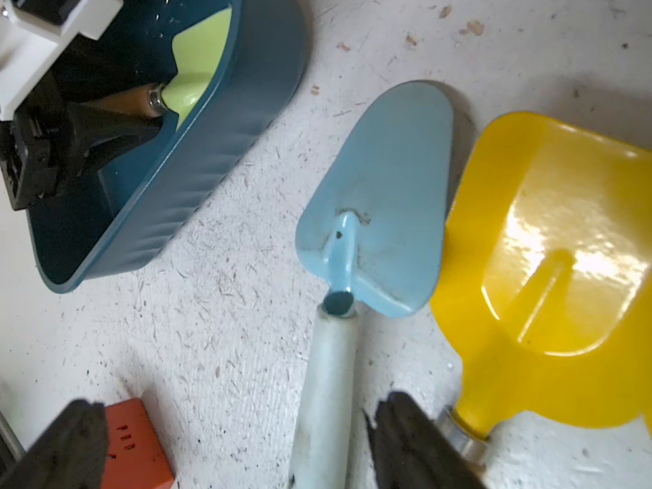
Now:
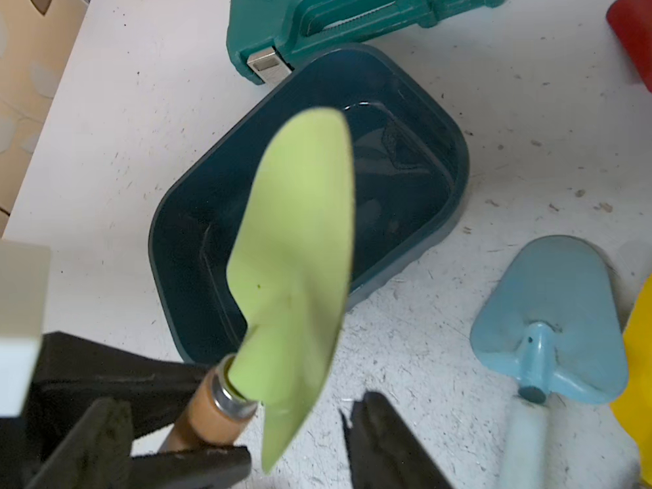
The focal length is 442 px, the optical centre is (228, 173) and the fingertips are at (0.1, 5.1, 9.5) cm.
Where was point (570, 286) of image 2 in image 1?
[401, 156]
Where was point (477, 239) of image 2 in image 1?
[325, 101]
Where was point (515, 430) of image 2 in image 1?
[315, 345]
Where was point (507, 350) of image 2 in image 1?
[316, 248]
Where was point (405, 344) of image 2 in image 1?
[252, 239]
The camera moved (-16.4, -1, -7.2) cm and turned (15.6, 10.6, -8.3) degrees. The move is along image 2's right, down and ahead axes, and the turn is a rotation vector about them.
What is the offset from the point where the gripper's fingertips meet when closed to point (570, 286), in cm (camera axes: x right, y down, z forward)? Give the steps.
Same point in image 1: (401, 156)
Lens distortion: small
Without the rotation = (401, 156) rotated by (-15.6, -10.6, 8.3) degrees = (308, 295)
Disparity in x = 308 − 570 = -262 px
Pixels from centre = 308 − 228 = 80 px
Depth = (focal length × move right − pixels from centre × move ahead) ÷ disparity = (442 × (-16.4) − 80 × (-7.2)) ÷ (-262) = (-7248.8 − (-576)) ÷ (-262) = -6672.8 ÷ (-262) = 25.5 cm
Right of the camera ≈ 19.8 cm
Down from the camera ≈ 6.1 cm
From the fingertips = (right, down, depth) − fingertips = (19.8, 6.1, 25.5) − (0.1, 5.1, 9.5) = (19.7, 1.0, 16.0) cm
Between the fingers? no
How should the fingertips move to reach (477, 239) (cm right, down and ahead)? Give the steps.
Same point in image 1: (325, 101)
Lens distortion: small
Without the rotation = (325, 101) rotated by (-15.6, -10.6, 8.3) degrees = (242, 231)
Disparity in x = 242 − 477 = -235 px
Pixels from centre = 242 − 228 = 14 px
Depth = (focal length × move right − pixels from centre × move ahead) ÷ disparity = (442 × (-16.4) − 14 × (-7.2)) ÷ (-235) = (-7248.8 − (-100.8)) ÷ (-235) = -7148 ÷ (-235) = 30.4 cm
Right of the camera ≈ 17.1 cm
Down from the camera ≈ 4.3 cm
From the fingertips = (right, down, depth) − fingertips = (17.1, 4.3, 30.4) − (0.1, 5.1, 9.5) = (17.0, -0.8, 20.9) cm
Between the fingers? no
